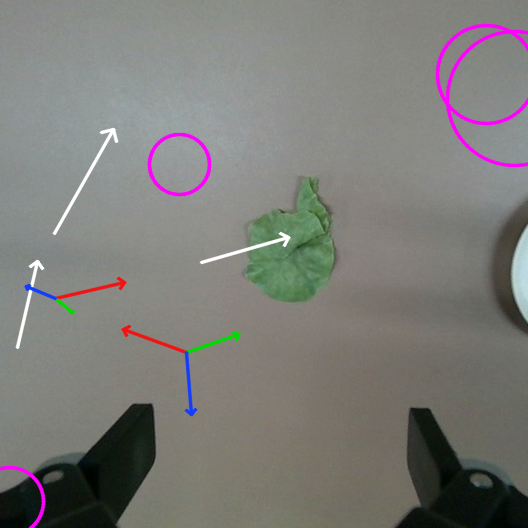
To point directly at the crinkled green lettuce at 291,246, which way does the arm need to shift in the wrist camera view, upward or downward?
up
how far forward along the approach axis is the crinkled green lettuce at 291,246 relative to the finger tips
about 331 mm
